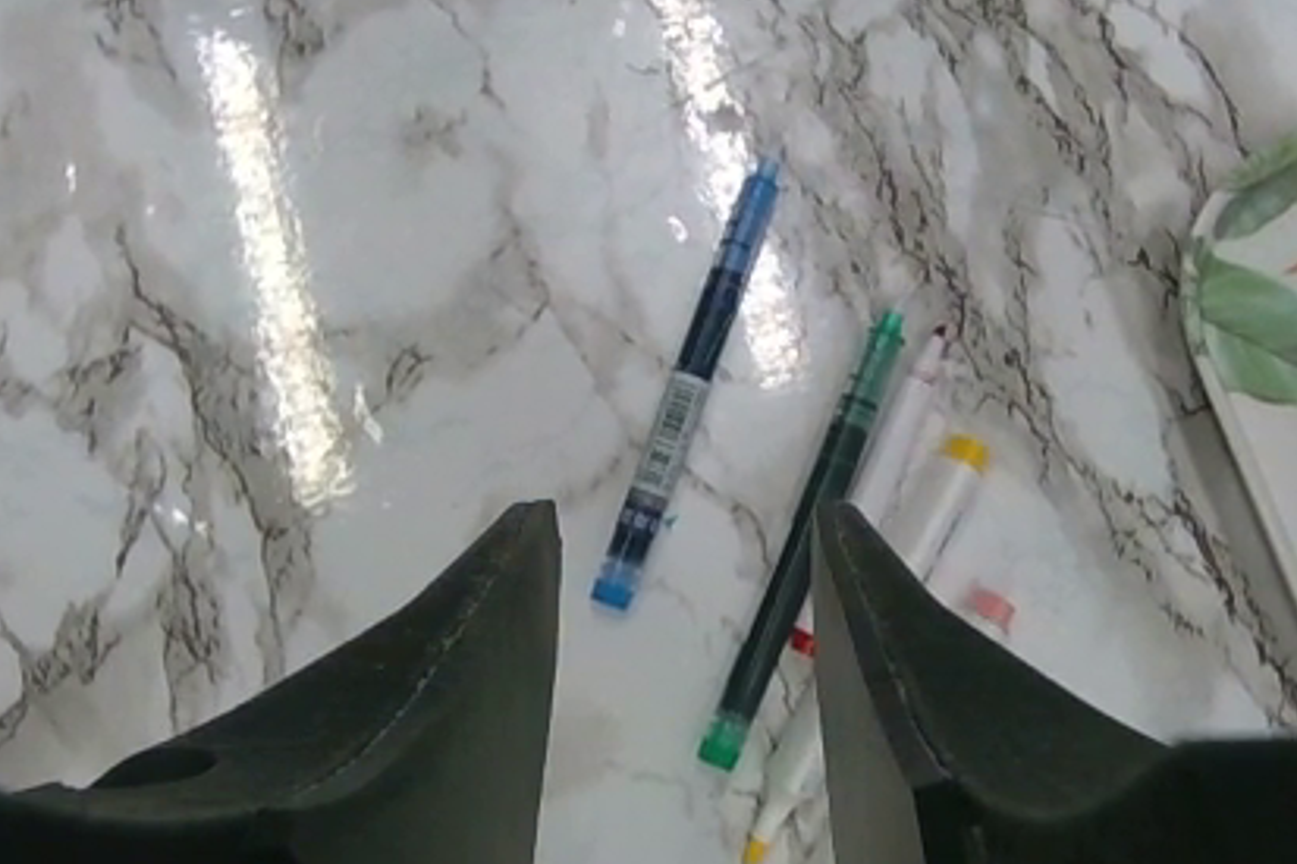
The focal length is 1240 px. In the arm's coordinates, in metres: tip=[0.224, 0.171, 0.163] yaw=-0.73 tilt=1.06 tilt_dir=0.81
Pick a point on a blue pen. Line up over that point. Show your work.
Blue pen: pixel (695, 378)
Spot straight below the gripper: (670, 569)
Error right in the picture ≈ 0.006 m
Error up in the picture ≈ 0.046 m
Picture right, in the arm's axes = (cos(yaw), sin(yaw)) = (cos(-0.73), sin(-0.73)) = (0.745, -0.667)
Picture up, in the arm's axes = (-sin(yaw), cos(yaw)) = (0.667, 0.745)
Move = error right × picture right + error up × picture up = 0.006 × (0.745, -0.667) + 0.046 × (0.667, 0.745) = (0.035, 0.030) m
Target = tip + move = (0.224, 0.171) + (0.035, 0.030) = (0.259, 0.201) m
Distance to move = √(0.035² + 0.030²) = 0.046 m
Lined up before moving (within 0.02 m)? 0.046 ≥ 0.02, so no
